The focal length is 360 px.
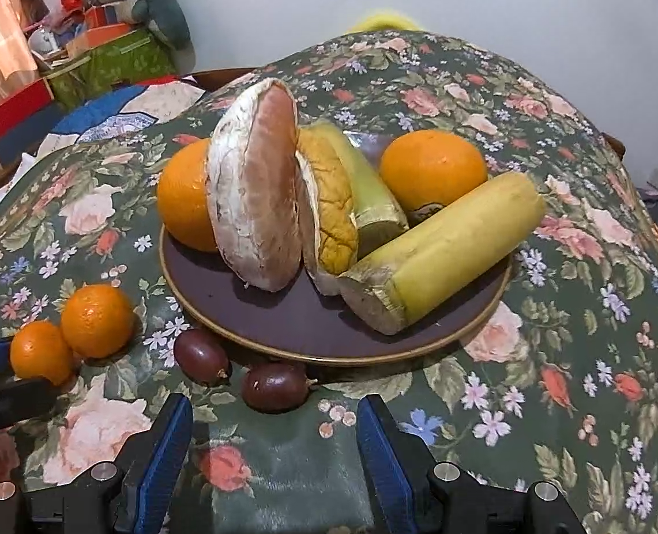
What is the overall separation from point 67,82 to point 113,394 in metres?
1.662

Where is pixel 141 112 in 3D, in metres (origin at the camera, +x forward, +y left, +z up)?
(0.779, 0.466, 0.425)

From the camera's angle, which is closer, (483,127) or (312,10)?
(483,127)

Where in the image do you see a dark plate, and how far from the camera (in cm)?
(283,326), 15.0 cm

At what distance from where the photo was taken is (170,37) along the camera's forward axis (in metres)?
1.241

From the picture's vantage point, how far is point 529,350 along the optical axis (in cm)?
14.8

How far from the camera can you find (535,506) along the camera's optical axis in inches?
2.30

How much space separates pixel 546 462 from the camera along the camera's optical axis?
0.365 feet

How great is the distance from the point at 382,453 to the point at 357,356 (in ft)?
0.152

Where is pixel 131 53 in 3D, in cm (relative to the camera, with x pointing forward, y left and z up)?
(116.0, 77.8, 95.9)

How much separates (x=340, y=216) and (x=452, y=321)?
0.207 feet

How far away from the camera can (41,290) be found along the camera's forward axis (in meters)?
0.168

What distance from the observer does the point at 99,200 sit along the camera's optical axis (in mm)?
219

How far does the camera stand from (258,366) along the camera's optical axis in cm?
13.4

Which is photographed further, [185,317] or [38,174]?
[38,174]

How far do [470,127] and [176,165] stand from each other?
297mm

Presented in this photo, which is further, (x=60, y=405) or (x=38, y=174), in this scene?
(x=38, y=174)

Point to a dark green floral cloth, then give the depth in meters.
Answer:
(571, 338), 0.155 meters

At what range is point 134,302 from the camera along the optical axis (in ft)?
0.551
